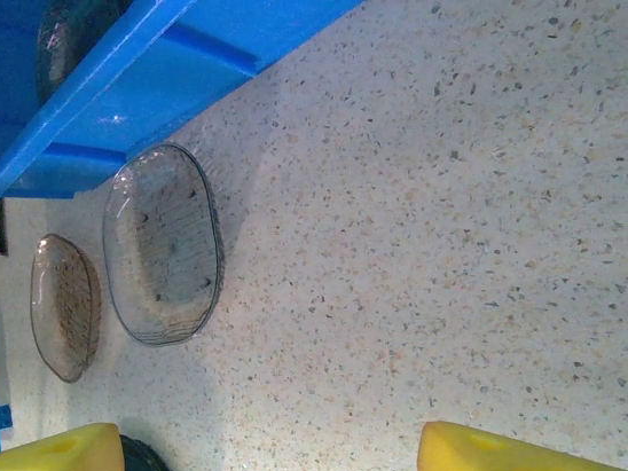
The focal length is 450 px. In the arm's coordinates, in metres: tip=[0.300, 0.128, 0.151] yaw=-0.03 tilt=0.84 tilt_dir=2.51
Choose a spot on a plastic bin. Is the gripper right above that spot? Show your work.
Plastic bin: pixel (173, 56)
Spot straight below the gripper: (485, 351)
Gap right in the image ≈ -0.124 m
Gap up in the image ≈ 0.144 m
Image right, in the arm's axes = (cos(yaw), sin(yaw)) = (cos(-0.03), sin(-0.03)) = (1.000, -0.030)
Image up, in the arm's axes = (-sin(yaw), cos(yaw)) = (0.030, 1.000)
Move = gap right × image right + gap up × image up = -0.124 × (1.000, -0.030) + 0.144 × (0.030, 1.000) = (-0.120, 0.148) m
Goal = tip + move = (0.300, 0.128) + (-0.120, 0.148) = (0.180, 0.276) m
Length of the move = √((-0.120)² + 0.148²) = 0.191 m
Lined up (within 0.02 m)? 0.191 ≥ 0.02, so no
